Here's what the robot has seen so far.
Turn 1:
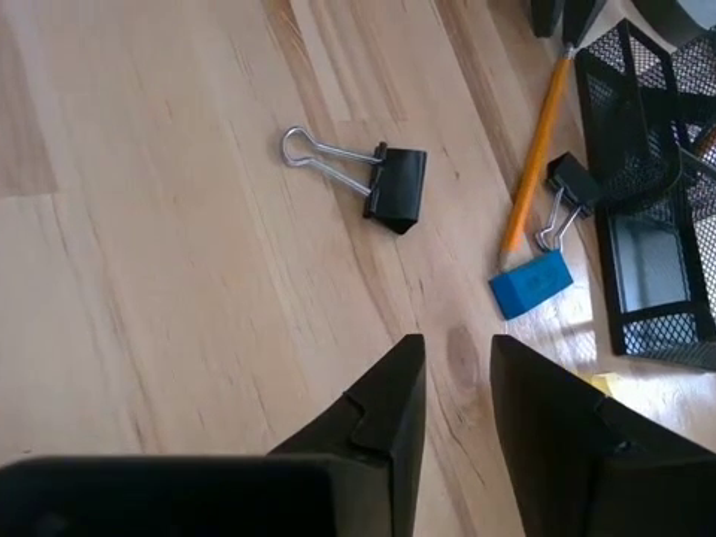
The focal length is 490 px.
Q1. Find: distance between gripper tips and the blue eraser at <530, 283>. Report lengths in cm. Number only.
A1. 12.0

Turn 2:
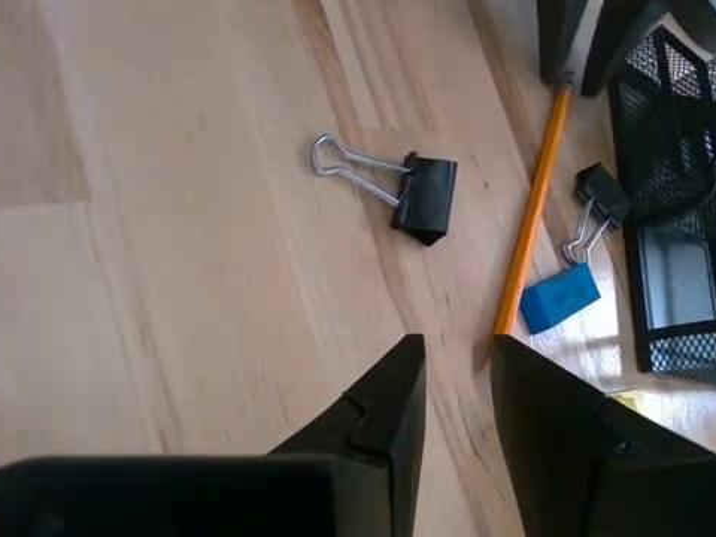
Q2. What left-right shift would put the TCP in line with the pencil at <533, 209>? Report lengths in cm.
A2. right 4.3

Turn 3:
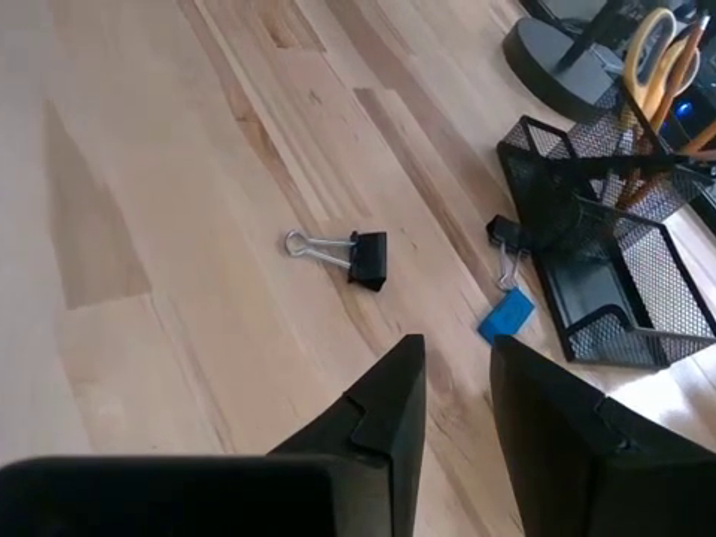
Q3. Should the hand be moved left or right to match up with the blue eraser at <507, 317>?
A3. right

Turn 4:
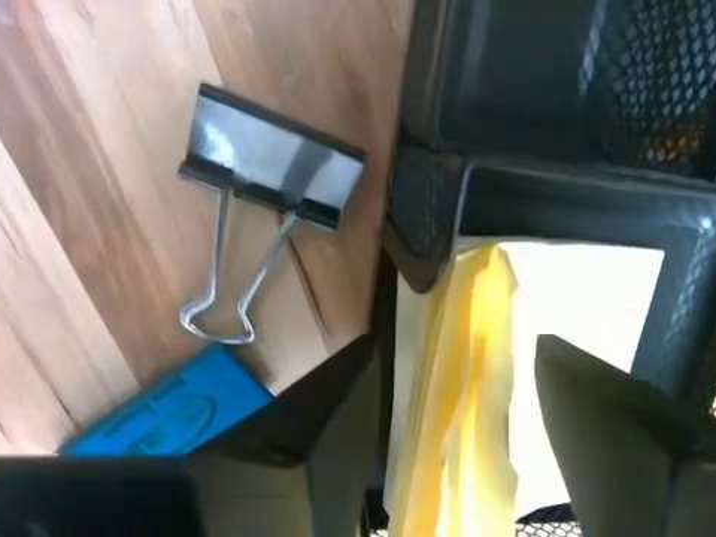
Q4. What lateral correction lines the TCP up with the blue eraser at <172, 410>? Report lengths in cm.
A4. left 6.6

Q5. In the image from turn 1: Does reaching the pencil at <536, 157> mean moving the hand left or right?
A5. right

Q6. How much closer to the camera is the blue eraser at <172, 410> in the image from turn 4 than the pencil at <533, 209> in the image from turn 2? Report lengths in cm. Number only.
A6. 12.2

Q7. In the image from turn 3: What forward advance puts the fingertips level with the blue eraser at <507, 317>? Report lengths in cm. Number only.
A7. 17.7

